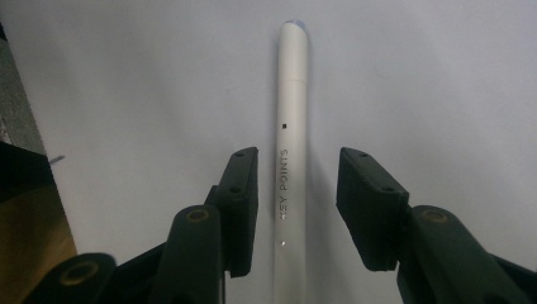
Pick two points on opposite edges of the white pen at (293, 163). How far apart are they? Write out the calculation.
Physical span ≈ 1.3 cm
Edge pixels: (277, 163), (306, 163)
Apparent span = 306 - 277 = 29 px
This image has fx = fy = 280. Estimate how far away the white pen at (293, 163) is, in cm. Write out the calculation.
Depth = focal length * physical span / apparent span = 280 * 1.3 / 29 = 12.6 cm
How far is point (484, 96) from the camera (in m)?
0.12
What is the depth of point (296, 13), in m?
0.14
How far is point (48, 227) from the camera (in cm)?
22.3
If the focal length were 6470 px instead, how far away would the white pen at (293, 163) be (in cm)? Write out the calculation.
Depth = focal length * physical span / apparent span = 6470 * 1.3 / 29 = 290.0 cm
